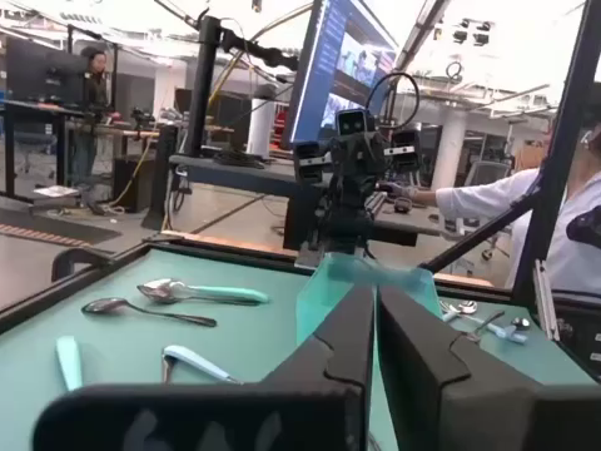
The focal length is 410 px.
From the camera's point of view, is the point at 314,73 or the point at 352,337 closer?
the point at 352,337

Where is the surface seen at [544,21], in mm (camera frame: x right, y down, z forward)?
(2343, -1962, 3689)

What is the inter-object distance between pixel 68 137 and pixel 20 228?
117.7 centimetres

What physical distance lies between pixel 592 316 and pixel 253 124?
3.287 ft

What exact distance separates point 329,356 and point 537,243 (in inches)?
30.83

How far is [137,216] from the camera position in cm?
428.9

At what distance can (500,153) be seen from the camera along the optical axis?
4.043 metres

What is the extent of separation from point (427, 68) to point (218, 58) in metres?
3.291

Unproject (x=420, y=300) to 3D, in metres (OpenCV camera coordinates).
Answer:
(0.199, 0.124, 0.657)

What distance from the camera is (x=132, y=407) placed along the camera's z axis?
3.7 centimetres

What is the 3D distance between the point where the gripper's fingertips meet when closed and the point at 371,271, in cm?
63.9

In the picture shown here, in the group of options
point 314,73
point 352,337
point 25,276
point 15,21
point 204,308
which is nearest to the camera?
point 352,337

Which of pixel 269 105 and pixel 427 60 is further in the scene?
pixel 427 60

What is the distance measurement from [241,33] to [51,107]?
3.440 meters

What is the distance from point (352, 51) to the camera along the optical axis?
3.670 ft

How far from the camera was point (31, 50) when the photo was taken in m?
3.813

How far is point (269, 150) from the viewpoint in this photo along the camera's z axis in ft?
4.234

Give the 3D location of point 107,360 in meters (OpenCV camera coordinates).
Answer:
(-0.202, 0.142, 0.443)

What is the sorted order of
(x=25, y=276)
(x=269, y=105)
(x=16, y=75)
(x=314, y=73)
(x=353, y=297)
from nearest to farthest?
(x=353, y=297)
(x=314, y=73)
(x=269, y=105)
(x=25, y=276)
(x=16, y=75)

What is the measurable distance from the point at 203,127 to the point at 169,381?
93.0 centimetres

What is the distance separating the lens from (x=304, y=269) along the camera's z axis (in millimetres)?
765

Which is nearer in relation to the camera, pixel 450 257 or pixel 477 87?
pixel 450 257

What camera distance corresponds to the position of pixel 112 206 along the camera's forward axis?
4.293m

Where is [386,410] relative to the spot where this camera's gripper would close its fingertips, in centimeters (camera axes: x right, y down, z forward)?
(6.7, 16.9, 29.7)

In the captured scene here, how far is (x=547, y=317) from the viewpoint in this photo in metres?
0.656

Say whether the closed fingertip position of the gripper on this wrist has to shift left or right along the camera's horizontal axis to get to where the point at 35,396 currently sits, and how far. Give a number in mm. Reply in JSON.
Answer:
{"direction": "left", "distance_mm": 255}

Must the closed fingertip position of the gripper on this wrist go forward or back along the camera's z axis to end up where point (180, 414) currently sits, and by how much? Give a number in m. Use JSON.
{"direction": "back", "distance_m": 0.071}
